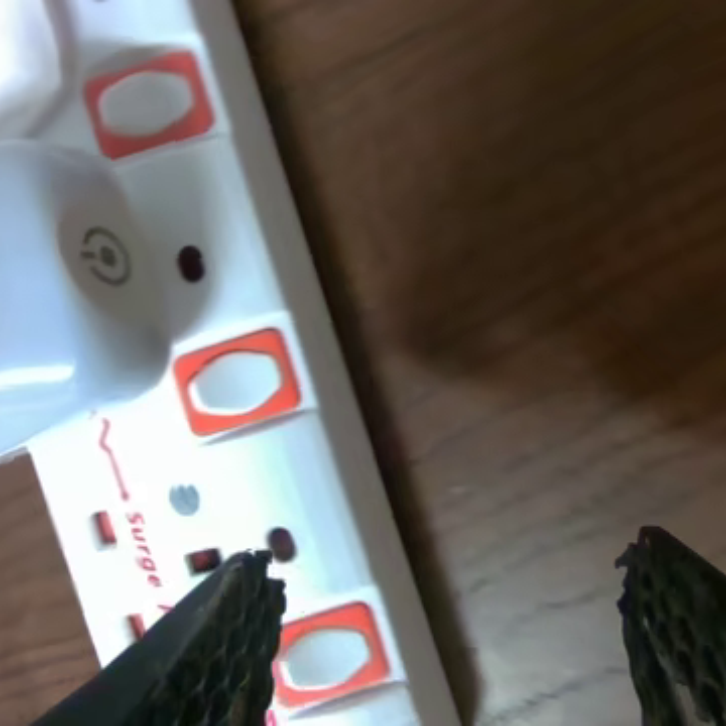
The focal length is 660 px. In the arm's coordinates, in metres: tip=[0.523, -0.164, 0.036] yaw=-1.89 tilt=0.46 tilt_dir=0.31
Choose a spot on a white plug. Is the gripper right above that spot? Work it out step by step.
White plug: pixel (27, 343)
Spot straight below the gripper: (485, 516)
Gap right in the image ≈ -0.056 m
Gap up in the image ≈ 0.036 m
Image right, in the arm's axes = (cos(yaw), sin(yaw)) = (cos(-1.89), sin(-1.89)) = (-0.314, -0.949)
Image up, in the arm's axes = (-sin(yaw), cos(yaw)) = (0.949, -0.314)
Move = gap right * image right + gap up * image up = -0.056 * (-0.314, -0.949) + 0.036 * (0.949, -0.314) = (0.052, 0.042) m
Goal = tip + move = (0.523, -0.164) + (0.052, 0.042) = (0.575, -0.122) m
Distance to move = sqrt(0.052^2 + 0.042^2) = 0.067 m
Lined up (within 0.02 m)? 0.067 >= 0.02, so no
